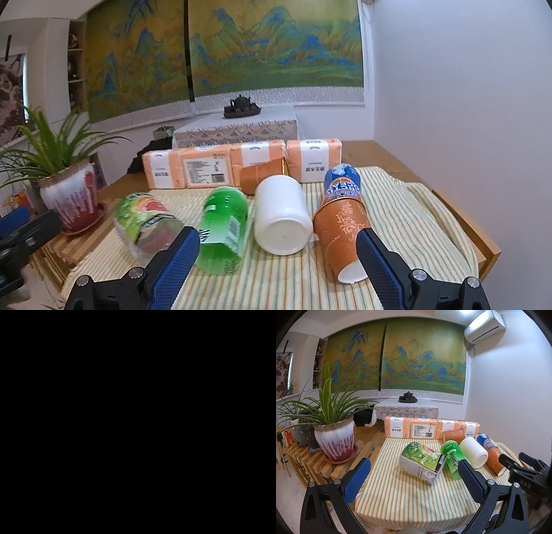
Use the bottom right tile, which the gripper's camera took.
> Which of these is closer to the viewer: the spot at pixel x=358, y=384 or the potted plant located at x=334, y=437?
potted plant located at x=334, y=437
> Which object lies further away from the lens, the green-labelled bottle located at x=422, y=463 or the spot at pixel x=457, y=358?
spot at pixel x=457, y=358
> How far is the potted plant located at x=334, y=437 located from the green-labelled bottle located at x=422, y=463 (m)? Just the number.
0.26
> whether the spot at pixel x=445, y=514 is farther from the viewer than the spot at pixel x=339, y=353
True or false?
false
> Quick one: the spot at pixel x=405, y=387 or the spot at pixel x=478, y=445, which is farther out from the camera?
spot at pixel x=405, y=387
